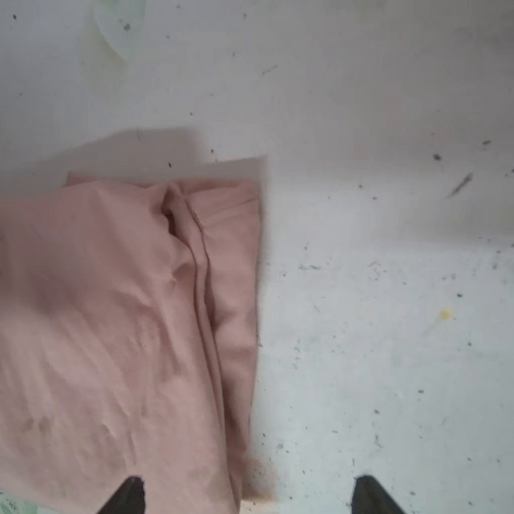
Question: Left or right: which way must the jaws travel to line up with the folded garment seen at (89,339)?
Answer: left

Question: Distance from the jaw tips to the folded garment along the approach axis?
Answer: about 3.7 inches

